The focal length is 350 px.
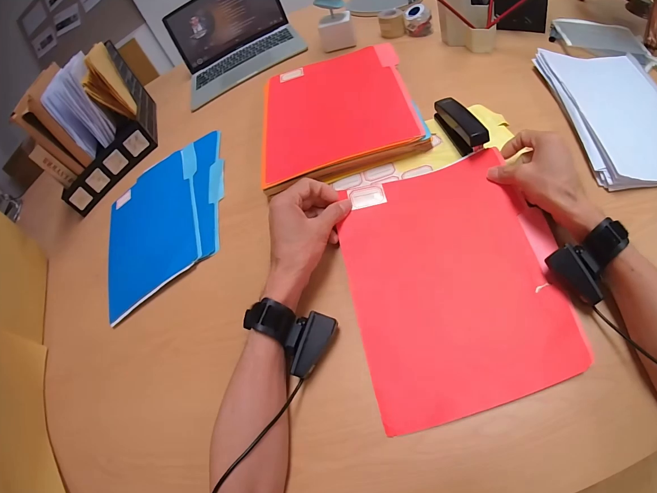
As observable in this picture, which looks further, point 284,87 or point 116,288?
point 284,87

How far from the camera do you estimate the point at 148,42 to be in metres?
1.736

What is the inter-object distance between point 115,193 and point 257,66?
1.394 ft

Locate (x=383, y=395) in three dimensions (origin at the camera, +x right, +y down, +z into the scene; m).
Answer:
(0.051, 0.150, 0.326)

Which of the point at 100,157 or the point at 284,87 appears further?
the point at 100,157

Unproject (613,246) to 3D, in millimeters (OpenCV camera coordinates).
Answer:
(261, -4, 243)

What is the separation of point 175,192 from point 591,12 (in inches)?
41.81

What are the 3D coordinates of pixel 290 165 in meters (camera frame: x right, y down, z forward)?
(-0.055, -0.112, 0.478)

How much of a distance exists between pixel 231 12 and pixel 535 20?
726 mm

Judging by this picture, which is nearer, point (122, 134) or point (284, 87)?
point (284, 87)

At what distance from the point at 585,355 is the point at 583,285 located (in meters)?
0.072

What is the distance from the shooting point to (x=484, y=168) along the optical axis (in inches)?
15.73

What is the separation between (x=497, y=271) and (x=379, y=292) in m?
0.131

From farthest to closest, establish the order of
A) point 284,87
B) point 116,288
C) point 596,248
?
point 284,87, point 116,288, point 596,248

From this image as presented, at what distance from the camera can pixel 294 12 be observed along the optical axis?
2.634 ft

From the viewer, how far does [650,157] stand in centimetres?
30.1

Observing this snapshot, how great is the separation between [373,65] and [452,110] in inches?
7.56

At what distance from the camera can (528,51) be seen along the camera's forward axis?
1.645ft

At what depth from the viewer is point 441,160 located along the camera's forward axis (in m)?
0.433

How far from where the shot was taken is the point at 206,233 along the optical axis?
1.675 feet

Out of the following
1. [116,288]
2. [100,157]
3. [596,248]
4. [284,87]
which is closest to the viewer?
[596,248]

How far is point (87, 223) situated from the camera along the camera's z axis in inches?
26.44

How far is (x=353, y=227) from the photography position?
0.422 meters
